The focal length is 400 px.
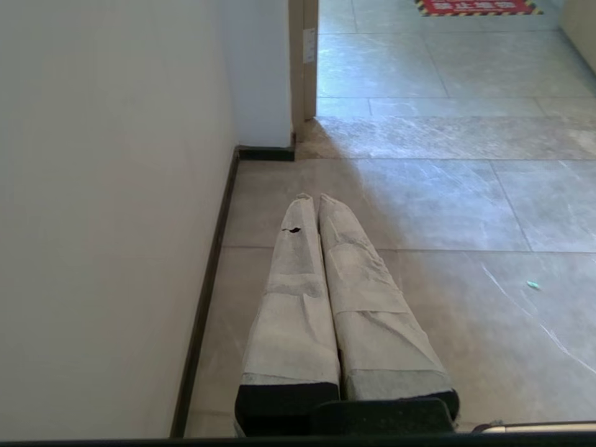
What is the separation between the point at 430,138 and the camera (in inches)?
52.62

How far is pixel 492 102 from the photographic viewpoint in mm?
1494

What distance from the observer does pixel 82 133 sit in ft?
1.323

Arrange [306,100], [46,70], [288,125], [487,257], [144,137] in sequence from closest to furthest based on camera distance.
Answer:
[46,70] → [144,137] → [487,257] → [288,125] → [306,100]

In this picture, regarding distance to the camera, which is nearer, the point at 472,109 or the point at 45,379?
the point at 45,379

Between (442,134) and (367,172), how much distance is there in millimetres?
330

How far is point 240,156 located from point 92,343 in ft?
2.950

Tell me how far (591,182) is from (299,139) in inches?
33.83

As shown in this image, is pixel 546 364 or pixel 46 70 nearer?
pixel 46 70

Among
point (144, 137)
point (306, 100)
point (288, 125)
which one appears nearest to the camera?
point (144, 137)

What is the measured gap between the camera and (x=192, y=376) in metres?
0.777

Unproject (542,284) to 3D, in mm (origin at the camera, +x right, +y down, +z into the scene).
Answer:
(556, 138, 939)

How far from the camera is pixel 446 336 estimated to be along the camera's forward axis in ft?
2.781

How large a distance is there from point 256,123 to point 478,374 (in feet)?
2.782

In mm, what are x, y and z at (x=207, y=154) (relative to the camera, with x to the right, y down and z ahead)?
(-206, -155, 905)

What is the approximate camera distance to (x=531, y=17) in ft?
6.782

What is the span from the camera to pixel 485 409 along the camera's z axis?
74.5 centimetres

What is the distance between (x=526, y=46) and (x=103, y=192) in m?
1.990

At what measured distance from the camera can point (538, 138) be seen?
1334 millimetres

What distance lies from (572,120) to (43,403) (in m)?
1.641

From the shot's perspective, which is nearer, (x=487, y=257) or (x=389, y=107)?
(x=487, y=257)

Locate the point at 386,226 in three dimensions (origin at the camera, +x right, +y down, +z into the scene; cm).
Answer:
(22.9, 0.9, 106.6)

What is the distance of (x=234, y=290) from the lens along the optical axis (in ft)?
3.042
